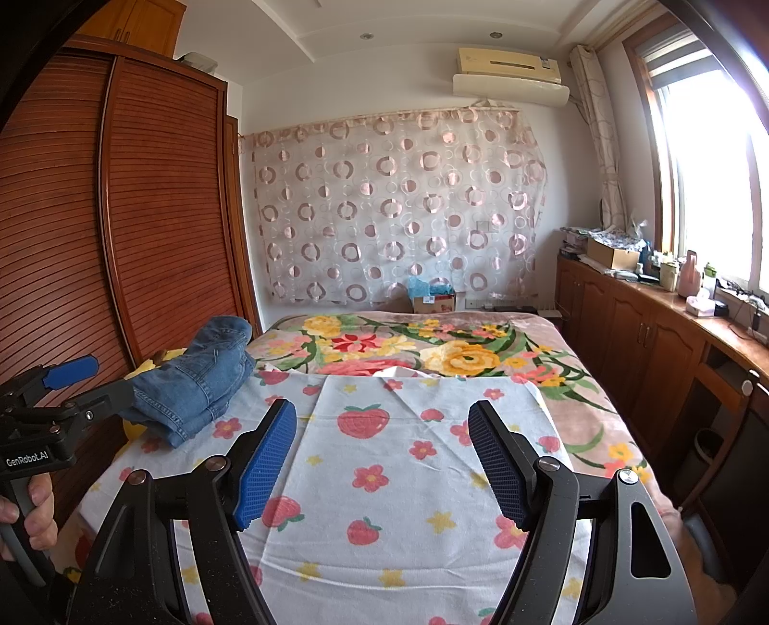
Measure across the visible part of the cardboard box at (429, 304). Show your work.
Real size ≈ 28.7 cm
Endpoints: (412, 306), (455, 302)
Apparent size = sqrt((455 - 412)^2 + (306 - 302)^2) = 43 px
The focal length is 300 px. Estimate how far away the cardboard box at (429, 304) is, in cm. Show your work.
Depth = focal length * real size / apparent size = 300 * 28.7 / 43 = 200.2 cm
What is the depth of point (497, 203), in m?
1.88
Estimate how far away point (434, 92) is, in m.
1.64
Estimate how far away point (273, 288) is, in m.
2.34
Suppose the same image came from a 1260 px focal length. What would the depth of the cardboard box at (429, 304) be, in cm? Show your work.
Depth = focal length * real size / apparent size = 1260 * 28.7 / 43 = 841.0 cm
